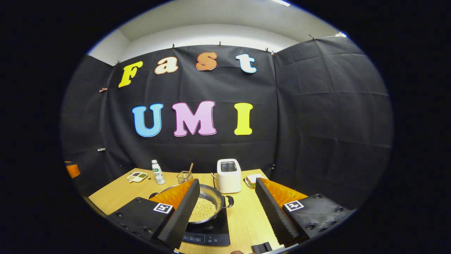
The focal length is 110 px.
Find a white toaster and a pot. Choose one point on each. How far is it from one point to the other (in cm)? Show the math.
White toaster: pixel (229, 170), depth ≈ 56.0 cm
Pot: pixel (210, 193), depth ≈ 42.8 cm
Difference across the image ≈ 11.9 cm
Depth difference = 56.0 - 42.8 = 13.2 cm
Total distance = sqrt(difference across the image^2 + depth difference^2) = sqrt(11.9^2 + 13.2^2) = 17.8 cm
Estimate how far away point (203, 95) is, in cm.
92.1
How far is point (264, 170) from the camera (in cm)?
104.5
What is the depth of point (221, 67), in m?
0.926
